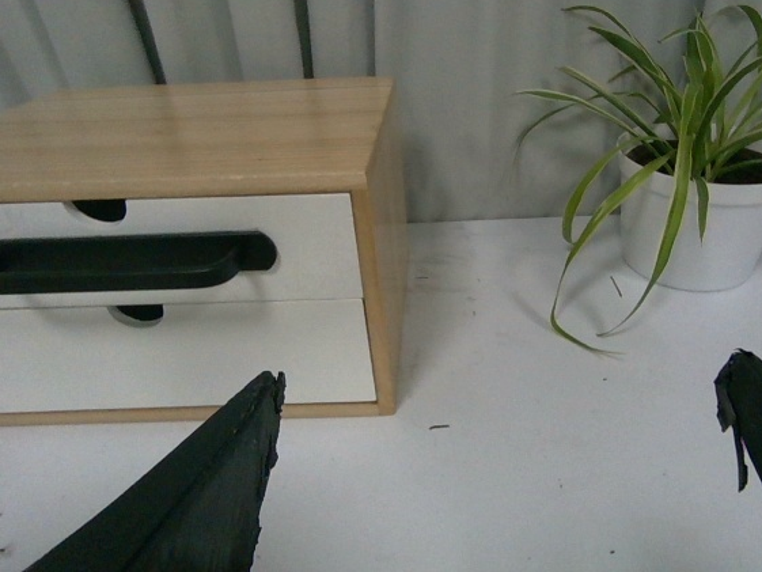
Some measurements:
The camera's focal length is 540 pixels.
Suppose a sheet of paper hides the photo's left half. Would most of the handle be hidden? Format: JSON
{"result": "yes"}
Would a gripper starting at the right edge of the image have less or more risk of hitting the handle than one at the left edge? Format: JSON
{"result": "less"}
